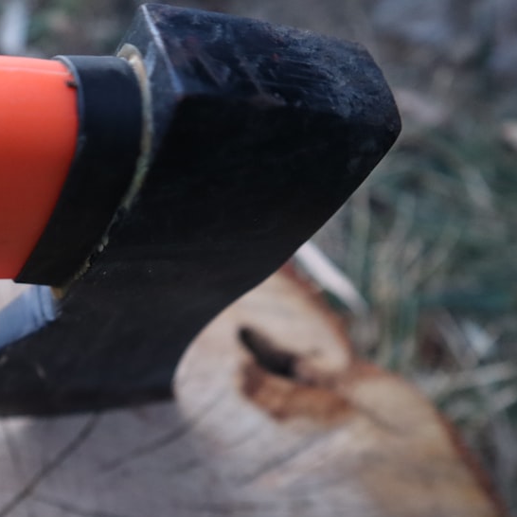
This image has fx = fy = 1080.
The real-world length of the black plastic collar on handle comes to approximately 5 centimetres.
